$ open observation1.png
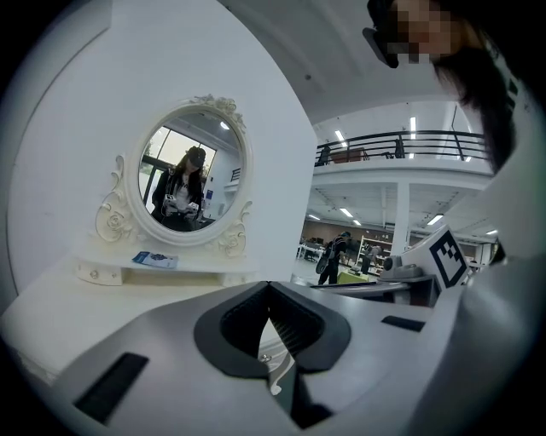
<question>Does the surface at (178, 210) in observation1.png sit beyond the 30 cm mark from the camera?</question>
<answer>Yes</answer>
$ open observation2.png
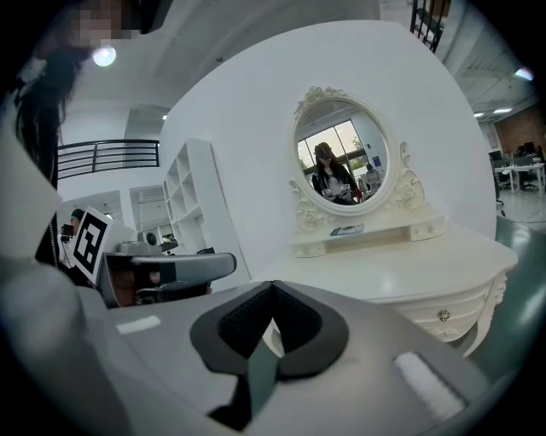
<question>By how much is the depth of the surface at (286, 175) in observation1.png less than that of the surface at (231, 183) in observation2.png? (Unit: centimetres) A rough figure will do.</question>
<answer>20 cm</answer>
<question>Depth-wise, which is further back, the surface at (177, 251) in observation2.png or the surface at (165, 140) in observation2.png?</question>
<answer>The surface at (165, 140) in observation2.png</answer>
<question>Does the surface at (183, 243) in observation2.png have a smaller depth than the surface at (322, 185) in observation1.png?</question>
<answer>Yes</answer>
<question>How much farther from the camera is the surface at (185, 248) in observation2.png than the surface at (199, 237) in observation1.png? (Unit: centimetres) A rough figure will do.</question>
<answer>94 cm</answer>
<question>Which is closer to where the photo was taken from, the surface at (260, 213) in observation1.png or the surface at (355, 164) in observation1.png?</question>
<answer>The surface at (260, 213) in observation1.png</answer>
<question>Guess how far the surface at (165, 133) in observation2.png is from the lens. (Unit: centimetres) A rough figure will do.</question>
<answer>Approximately 207 cm</answer>
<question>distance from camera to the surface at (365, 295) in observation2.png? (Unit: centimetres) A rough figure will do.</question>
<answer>Approximately 29 cm</answer>
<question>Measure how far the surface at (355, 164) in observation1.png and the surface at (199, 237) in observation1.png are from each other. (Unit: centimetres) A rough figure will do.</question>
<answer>Approximately 317 cm</answer>
